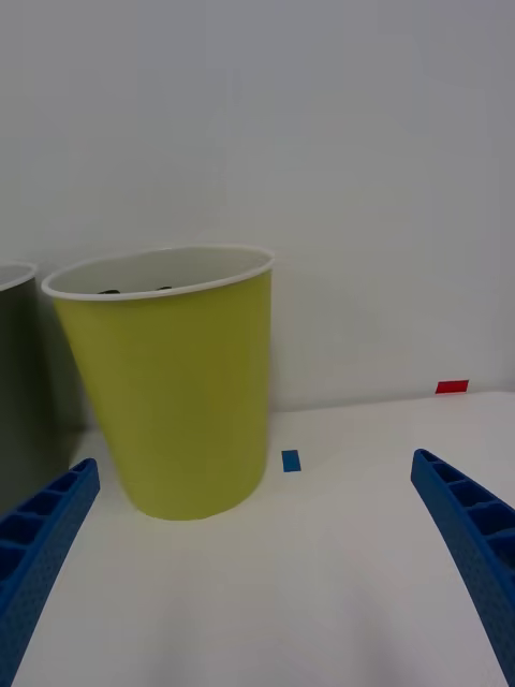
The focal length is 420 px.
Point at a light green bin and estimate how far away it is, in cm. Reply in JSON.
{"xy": [177, 386], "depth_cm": 33.4}
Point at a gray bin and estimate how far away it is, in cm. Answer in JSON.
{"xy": [18, 375], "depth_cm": 38.3}
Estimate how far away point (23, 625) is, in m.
0.095
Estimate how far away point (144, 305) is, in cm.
29.4
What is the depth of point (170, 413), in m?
0.345
